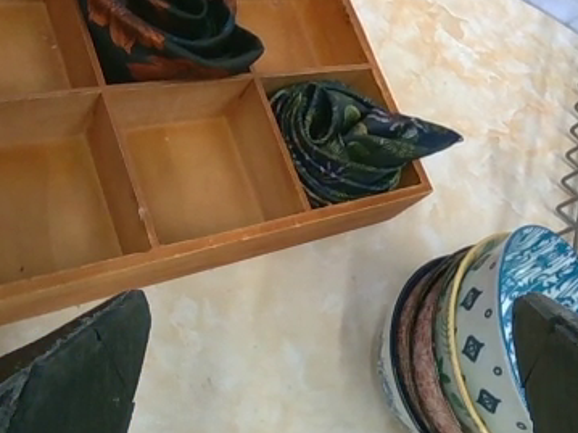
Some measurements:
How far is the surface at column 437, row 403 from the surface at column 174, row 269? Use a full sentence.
The surface at column 437, row 403 and the surface at column 174, row 269 are 141 mm apart.

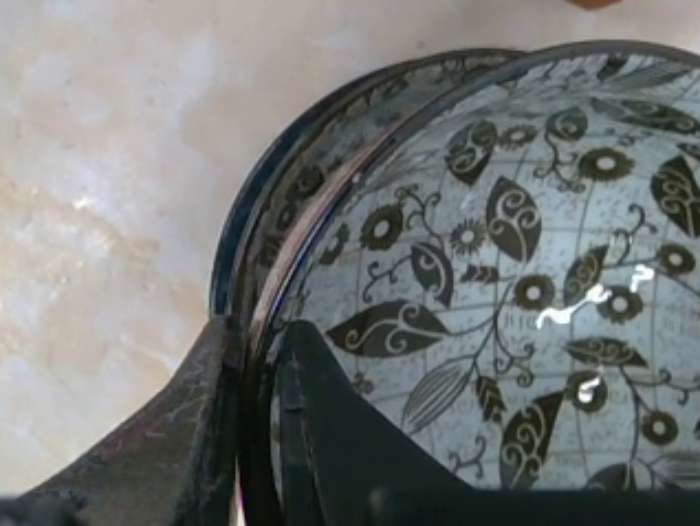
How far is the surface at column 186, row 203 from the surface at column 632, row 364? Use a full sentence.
The surface at column 186, row 203 and the surface at column 632, row 364 are 128 mm apart.

